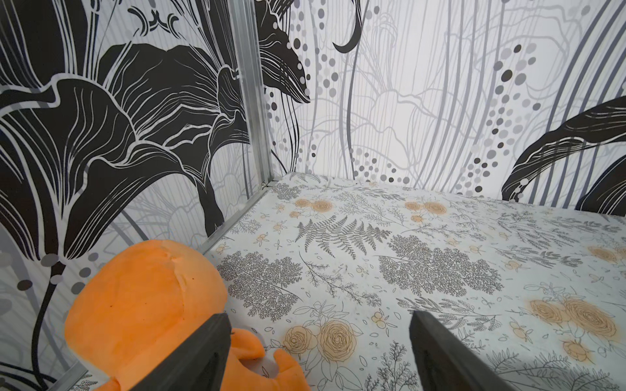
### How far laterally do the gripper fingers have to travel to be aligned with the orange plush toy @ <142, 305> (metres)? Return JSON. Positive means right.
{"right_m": -0.137}

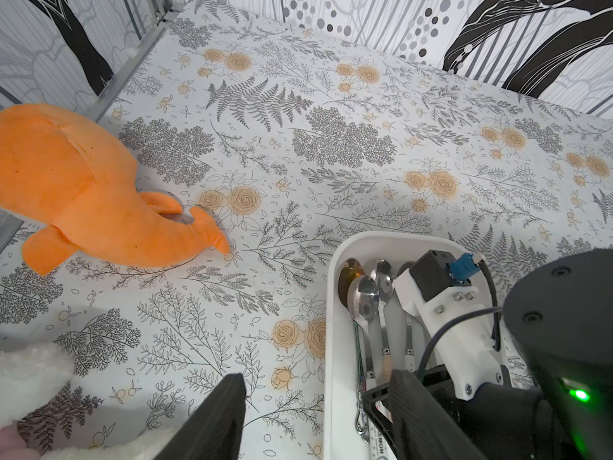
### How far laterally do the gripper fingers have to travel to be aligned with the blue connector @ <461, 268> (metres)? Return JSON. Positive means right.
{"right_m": 0.111}

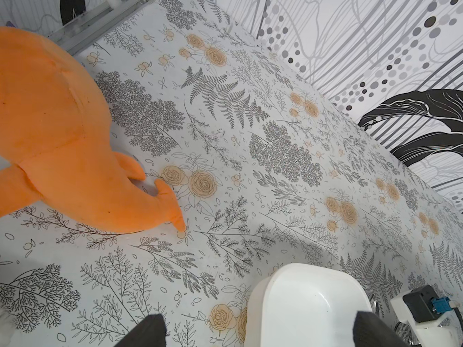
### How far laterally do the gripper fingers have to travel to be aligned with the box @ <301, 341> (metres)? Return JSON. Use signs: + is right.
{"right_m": 0.060}

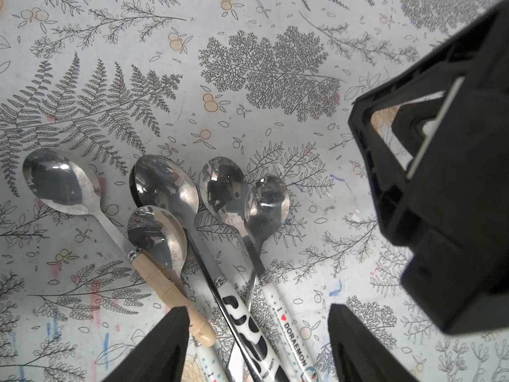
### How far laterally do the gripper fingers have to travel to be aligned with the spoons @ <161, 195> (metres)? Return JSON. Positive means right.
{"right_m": -0.066}

